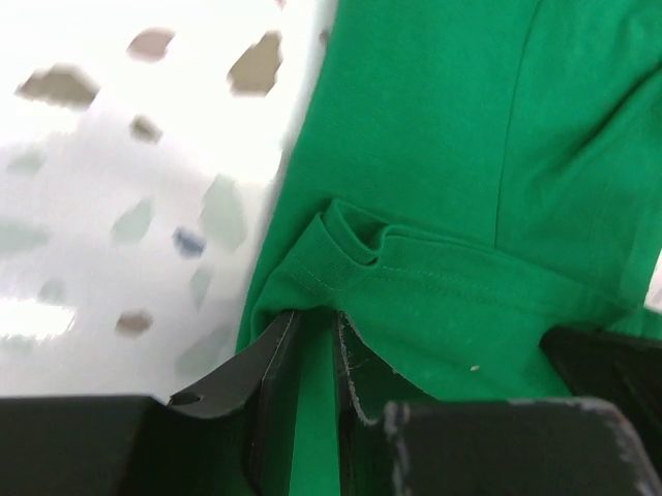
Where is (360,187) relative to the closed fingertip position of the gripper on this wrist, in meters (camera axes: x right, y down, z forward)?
(0.017, -0.049, 0.005)

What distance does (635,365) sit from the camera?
0.536ft

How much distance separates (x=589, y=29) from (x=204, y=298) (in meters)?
0.201

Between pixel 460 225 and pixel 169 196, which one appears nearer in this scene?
pixel 169 196

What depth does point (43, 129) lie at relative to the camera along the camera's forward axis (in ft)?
0.372

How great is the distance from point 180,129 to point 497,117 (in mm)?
126

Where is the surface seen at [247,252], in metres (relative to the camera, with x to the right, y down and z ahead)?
(-0.032, 0.000, 0.143)

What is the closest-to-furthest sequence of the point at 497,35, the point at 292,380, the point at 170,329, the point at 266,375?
1. the point at 266,375
2. the point at 292,380
3. the point at 170,329
4. the point at 497,35

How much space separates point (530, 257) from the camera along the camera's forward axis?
0.624 ft

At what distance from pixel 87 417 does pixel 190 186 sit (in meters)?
0.109

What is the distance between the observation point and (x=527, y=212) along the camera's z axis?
0.603 ft

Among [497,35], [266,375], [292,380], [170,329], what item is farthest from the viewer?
[497,35]

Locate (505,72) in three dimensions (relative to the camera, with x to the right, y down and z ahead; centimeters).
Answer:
(7.0, -7.5, 16.7)

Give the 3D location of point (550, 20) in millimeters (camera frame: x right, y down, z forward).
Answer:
(91, -99, 170)

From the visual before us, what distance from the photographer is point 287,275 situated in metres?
0.145

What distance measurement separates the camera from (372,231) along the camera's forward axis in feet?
0.512

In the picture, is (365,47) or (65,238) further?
(365,47)

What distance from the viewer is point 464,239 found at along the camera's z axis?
0.173 metres

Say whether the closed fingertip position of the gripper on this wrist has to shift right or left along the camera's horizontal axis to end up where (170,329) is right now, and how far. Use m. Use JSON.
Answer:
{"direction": "left", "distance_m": 0.049}

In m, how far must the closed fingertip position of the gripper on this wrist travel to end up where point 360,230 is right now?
0.037

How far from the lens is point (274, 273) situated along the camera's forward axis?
0.469ft

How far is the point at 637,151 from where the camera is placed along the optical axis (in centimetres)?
20.4

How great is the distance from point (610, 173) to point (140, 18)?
21.5 cm

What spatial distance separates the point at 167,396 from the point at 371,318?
0.263 ft

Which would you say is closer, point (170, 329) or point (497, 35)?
point (170, 329)

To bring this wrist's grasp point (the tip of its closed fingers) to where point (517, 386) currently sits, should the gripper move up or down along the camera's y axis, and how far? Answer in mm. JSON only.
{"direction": "down", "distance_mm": 43}
